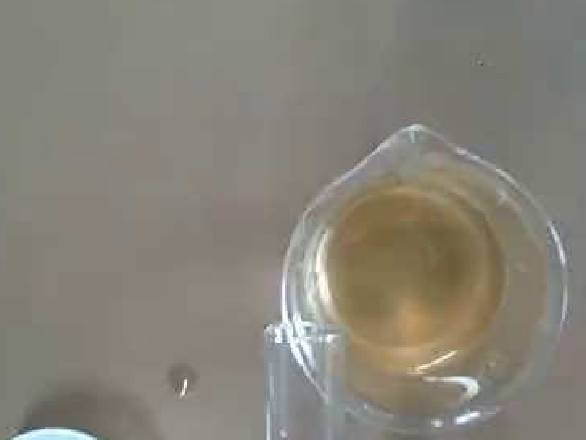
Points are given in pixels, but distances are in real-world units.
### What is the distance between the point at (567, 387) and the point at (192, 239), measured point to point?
174 mm

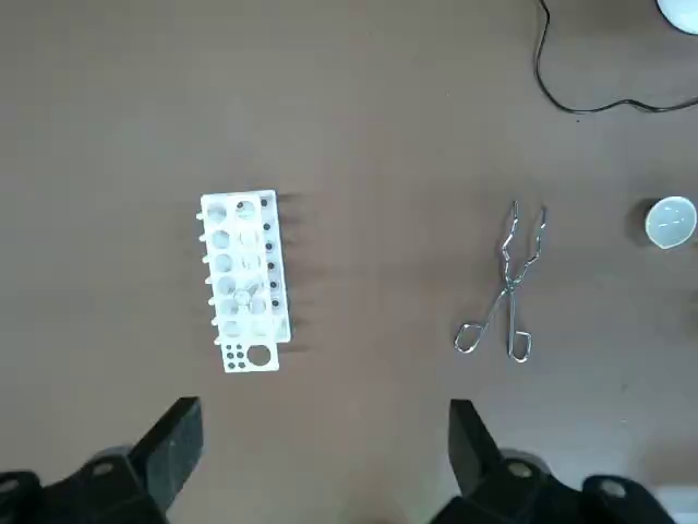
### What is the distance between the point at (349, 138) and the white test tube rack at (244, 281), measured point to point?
232 mm

